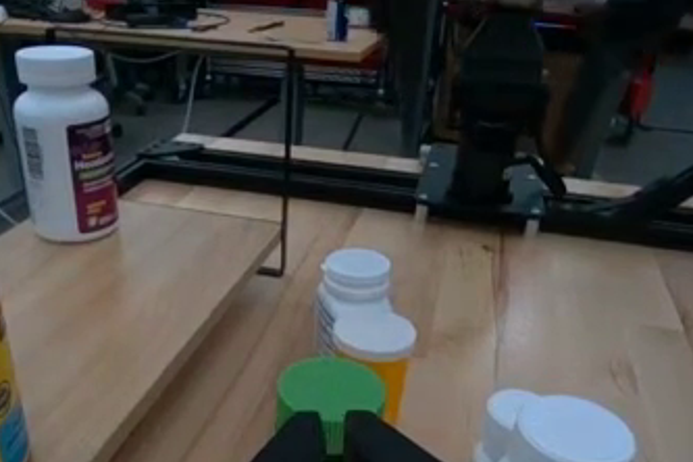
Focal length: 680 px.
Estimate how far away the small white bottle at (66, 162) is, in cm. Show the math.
Real size: about 13.1 cm
Edges: (56, 46), (74, 239)
Size in the image = sqrt((74 - 56)^2 + (239 - 46)^2) = 194 px
Distance from the camera = focal length * real size / size in the image = 680 * 13.1 / 194 = 45.9 cm
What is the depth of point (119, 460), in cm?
37.3
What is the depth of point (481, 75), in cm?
59.7
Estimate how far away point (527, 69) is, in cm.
59.1
